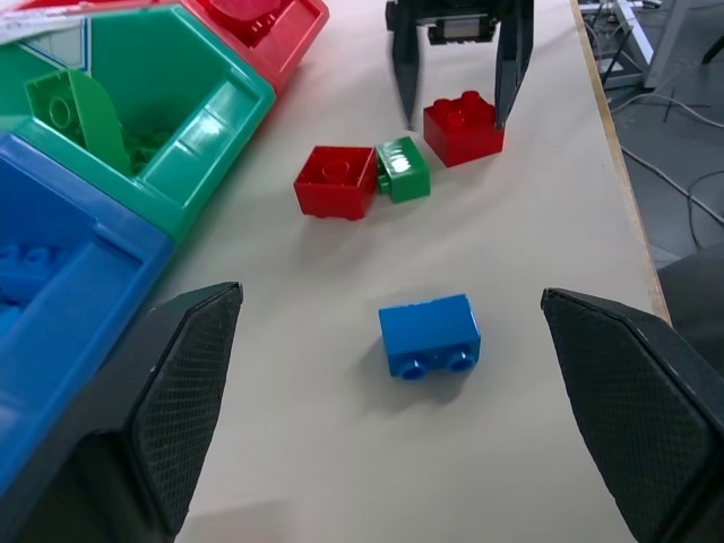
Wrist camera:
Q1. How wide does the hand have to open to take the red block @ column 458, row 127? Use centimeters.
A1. 3.7cm.

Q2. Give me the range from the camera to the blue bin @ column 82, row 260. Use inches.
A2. 6.2in.

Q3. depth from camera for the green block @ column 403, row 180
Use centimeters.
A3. 21.1cm.

